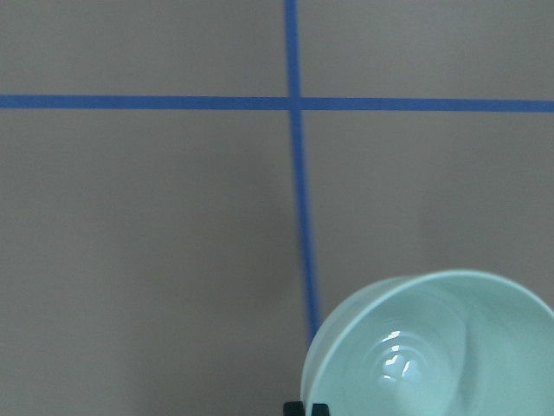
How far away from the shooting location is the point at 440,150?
325 mm

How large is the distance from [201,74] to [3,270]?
0.669 feet

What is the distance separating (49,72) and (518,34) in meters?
0.371

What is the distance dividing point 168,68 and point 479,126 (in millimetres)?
251

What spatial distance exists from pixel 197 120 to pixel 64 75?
101 mm

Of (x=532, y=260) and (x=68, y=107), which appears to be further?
(x=532, y=260)

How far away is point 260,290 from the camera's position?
310mm

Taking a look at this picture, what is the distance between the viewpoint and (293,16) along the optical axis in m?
0.312

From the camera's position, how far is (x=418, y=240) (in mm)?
324

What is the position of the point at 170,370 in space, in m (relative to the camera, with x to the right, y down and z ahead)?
(-0.080, 0.121, 0.303)

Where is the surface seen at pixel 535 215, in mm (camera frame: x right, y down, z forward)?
(215, 4, 334)

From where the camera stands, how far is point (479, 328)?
207 mm

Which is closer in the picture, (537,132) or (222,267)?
(222,267)

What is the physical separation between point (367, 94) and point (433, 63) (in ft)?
0.199

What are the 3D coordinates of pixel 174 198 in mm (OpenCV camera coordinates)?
(-78, -9, 303)

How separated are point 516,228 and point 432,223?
7.3cm

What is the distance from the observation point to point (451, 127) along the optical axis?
326 millimetres

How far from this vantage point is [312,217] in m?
0.314

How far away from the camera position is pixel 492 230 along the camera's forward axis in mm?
330

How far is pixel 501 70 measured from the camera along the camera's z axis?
1.083 feet
